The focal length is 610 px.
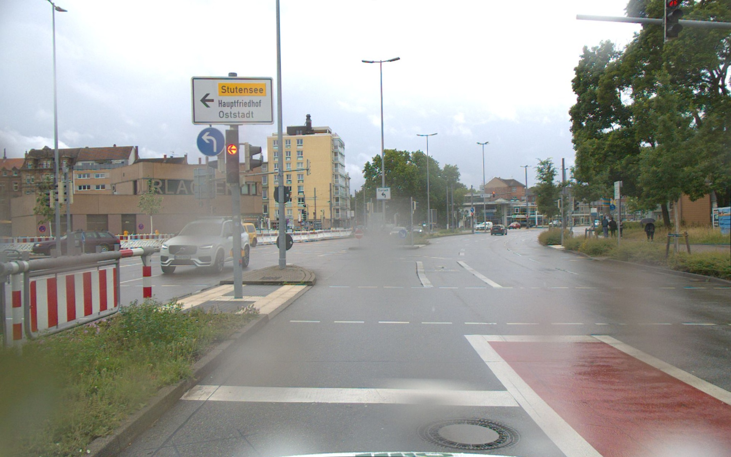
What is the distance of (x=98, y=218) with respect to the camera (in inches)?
2179

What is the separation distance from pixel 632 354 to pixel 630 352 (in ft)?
0.43

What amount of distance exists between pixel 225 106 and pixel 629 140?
40480 millimetres

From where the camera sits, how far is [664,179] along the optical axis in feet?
71.6

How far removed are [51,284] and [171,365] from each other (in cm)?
171

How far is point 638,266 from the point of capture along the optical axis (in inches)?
912

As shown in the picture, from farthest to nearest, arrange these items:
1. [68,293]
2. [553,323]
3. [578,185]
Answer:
1. [578,185]
2. [553,323]
3. [68,293]

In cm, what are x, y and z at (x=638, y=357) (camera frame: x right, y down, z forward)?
(315, 149, 725)

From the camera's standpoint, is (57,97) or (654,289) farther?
(57,97)

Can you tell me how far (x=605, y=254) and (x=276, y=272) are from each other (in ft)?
60.6

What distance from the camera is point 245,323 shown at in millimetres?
8953

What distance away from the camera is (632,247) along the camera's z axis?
84.1 ft

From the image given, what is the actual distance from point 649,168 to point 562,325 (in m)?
14.3

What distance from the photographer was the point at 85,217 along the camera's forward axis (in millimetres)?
54213

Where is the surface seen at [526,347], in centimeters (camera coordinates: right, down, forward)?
(200, 152, 796)

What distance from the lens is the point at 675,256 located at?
68.3 ft

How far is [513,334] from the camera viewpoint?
8.82 metres

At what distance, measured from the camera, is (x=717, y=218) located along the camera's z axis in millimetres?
38012

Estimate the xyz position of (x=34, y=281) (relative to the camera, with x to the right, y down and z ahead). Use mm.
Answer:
(-3396, 546, 6204)

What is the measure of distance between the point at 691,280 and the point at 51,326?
16.6m

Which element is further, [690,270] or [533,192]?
[533,192]

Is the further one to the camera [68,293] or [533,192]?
[533,192]

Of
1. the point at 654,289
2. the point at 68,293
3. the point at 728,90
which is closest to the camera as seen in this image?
the point at 68,293
